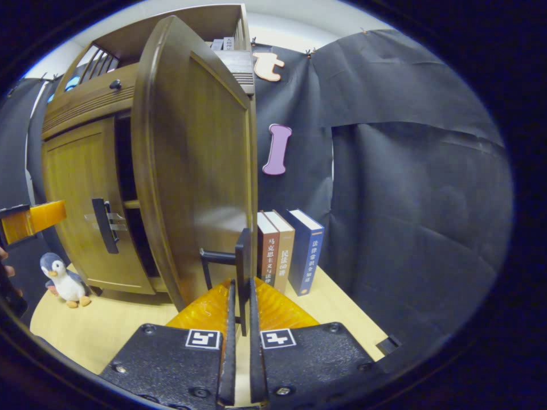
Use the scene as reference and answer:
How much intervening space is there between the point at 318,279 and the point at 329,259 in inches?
22.16

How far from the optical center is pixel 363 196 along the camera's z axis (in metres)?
0.788

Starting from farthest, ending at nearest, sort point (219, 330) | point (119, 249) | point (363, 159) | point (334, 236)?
point (334, 236) > point (363, 159) > point (119, 249) > point (219, 330)

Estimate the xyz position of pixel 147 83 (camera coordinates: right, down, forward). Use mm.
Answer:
(-65, -81, 62)

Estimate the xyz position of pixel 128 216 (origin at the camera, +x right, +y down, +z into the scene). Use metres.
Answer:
(-0.312, 0.026, 0.305)

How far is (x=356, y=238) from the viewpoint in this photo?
2.932 feet

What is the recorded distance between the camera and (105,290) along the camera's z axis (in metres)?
0.399

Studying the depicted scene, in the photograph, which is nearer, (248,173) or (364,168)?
(248,173)

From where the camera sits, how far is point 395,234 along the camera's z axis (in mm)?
621

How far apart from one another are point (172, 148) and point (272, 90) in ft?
3.565

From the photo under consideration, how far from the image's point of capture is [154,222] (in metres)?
0.089

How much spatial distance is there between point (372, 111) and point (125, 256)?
102.8cm

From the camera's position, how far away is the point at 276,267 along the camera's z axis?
1.642ft

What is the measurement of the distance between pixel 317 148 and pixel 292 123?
0.237 m

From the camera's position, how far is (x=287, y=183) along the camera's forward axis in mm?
1096

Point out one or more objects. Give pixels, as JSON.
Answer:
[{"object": "table", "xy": [102, 330]}, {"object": "small penguin toy", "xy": [62, 280]}]

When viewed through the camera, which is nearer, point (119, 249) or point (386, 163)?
point (119, 249)

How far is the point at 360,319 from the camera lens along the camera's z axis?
0.405 meters
